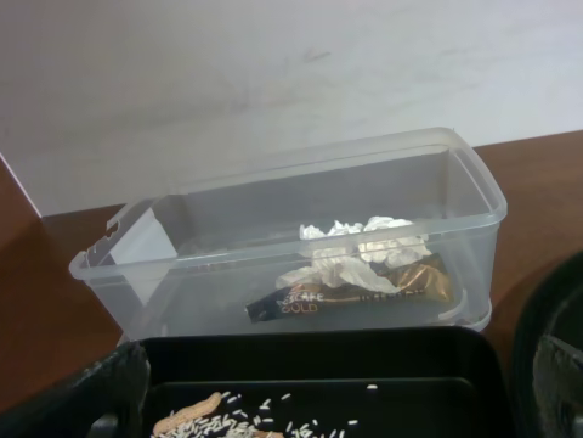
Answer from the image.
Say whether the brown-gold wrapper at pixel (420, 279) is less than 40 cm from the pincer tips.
yes
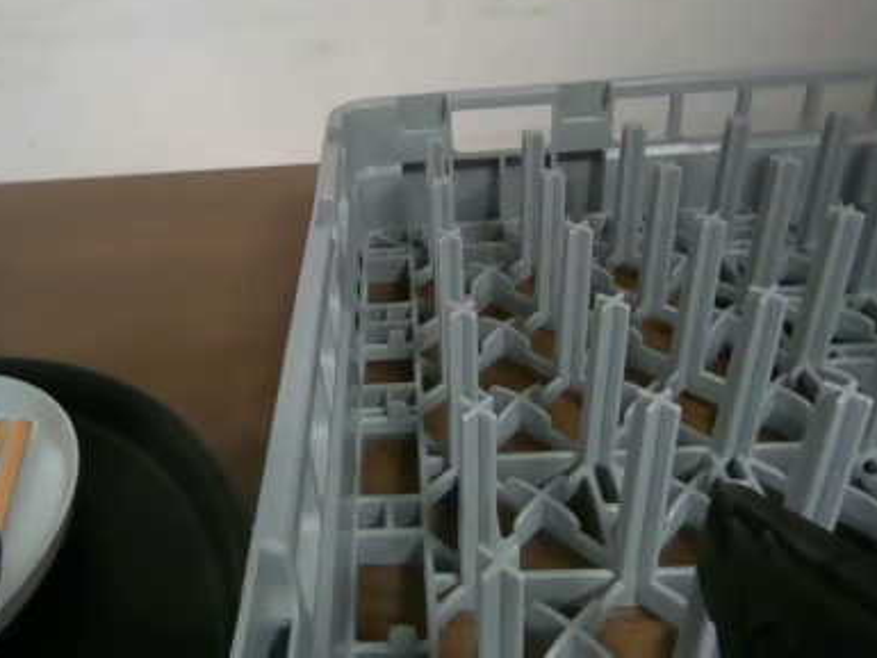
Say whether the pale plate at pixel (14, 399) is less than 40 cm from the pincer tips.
yes
